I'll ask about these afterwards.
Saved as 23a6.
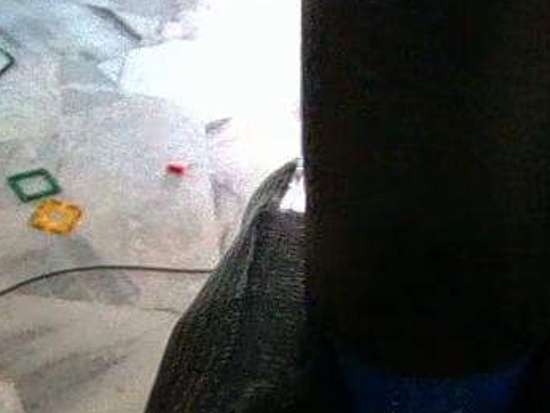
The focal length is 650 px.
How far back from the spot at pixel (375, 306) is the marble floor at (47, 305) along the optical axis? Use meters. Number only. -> 0.945
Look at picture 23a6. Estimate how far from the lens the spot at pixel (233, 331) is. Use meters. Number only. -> 0.063
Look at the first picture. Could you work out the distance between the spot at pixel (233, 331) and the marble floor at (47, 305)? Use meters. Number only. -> 1.002
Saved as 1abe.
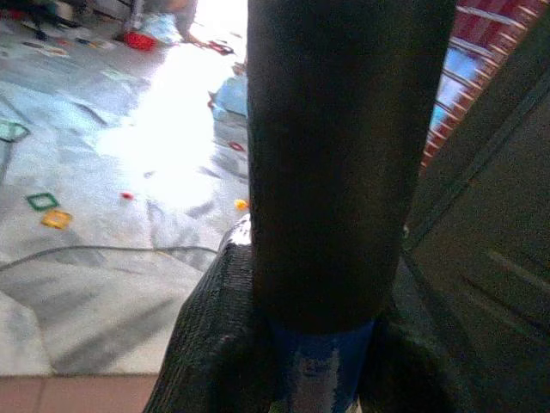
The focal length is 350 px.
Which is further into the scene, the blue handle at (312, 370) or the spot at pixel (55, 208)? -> spot at pixel (55, 208)
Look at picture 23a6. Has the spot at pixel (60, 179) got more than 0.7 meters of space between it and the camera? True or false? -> true
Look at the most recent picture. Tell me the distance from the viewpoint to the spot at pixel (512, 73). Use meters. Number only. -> 0.539
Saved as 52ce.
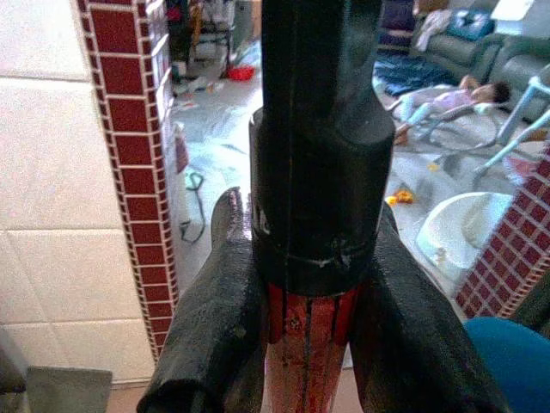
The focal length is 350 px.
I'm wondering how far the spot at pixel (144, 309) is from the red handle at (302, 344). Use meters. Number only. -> 0.660
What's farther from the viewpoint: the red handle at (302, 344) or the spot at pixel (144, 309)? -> spot at pixel (144, 309)
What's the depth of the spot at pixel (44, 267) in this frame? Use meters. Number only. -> 0.572
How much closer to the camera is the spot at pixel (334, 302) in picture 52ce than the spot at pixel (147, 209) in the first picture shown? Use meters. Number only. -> 1.125
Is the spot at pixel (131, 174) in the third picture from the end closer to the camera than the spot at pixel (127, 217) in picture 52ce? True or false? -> false
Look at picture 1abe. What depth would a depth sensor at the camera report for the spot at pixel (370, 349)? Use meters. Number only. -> 0.063
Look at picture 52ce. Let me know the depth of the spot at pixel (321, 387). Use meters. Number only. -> 0.087
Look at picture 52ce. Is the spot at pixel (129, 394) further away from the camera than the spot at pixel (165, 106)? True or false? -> true
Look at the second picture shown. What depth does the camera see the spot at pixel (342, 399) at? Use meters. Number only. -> 0.067
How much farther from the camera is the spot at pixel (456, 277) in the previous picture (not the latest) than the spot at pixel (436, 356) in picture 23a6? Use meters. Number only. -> 0.657
